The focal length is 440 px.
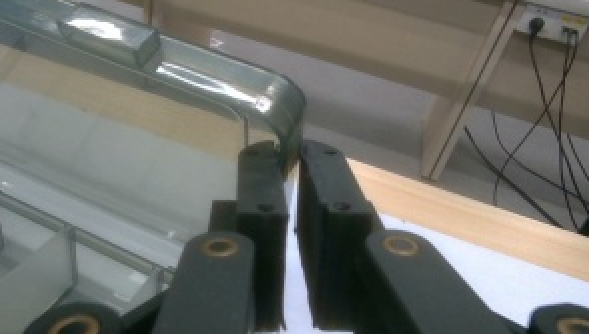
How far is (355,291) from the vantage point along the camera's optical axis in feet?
0.261

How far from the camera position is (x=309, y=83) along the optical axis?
88.63 inches

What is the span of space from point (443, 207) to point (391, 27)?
1216 mm

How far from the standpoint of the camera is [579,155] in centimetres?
195.5

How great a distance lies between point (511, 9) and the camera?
1.358 meters

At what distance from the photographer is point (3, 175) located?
0.211 m

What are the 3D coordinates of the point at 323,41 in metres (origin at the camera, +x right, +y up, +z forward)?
(0.102, 0.454, 1.568)

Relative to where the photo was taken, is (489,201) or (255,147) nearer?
(255,147)

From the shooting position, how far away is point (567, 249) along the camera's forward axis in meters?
0.390

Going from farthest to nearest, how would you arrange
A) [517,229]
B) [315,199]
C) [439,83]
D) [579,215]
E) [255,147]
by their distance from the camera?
1. [579,215]
2. [439,83]
3. [517,229]
4. [255,147]
5. [315,199]

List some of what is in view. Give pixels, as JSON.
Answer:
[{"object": "lid", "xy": [73, 109]}]

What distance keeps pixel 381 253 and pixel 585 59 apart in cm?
158.4

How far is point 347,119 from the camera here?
2.022 metres

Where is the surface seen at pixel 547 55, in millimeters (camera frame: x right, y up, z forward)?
(764, 342, 1390)

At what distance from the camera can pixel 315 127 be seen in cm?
188.7

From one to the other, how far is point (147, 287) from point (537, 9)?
1484mm

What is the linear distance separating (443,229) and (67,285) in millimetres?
286

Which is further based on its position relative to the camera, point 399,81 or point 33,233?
point 399,81
